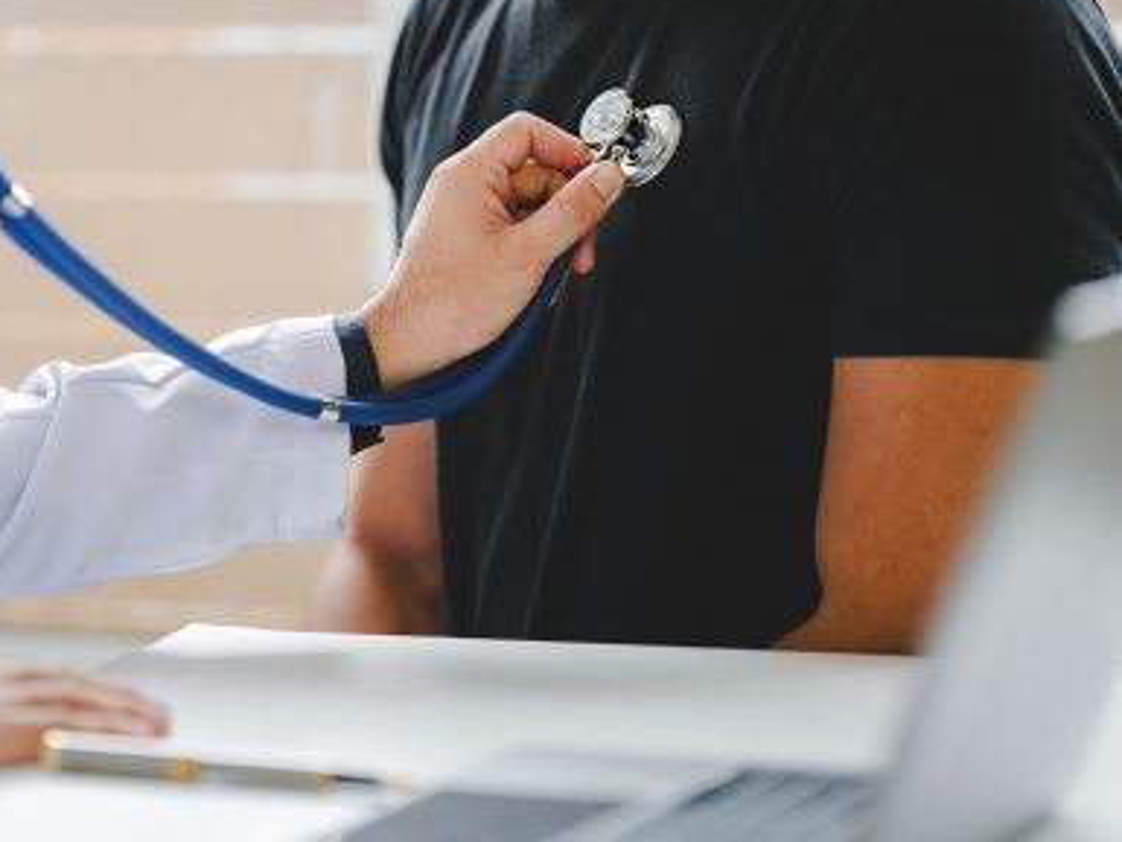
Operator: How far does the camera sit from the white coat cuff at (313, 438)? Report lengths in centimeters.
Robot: It's 184.4 centimeters away.
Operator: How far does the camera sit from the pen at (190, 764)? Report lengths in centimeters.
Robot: It's 149.5 centimeters away.
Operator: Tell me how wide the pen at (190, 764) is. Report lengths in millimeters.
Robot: Somewhere near 12 millimeters.
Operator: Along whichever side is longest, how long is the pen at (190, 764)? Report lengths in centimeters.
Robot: It comes to about 14.3 centimeters.
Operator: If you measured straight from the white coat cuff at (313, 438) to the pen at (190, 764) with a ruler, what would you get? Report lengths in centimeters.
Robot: 37.1 centimeters
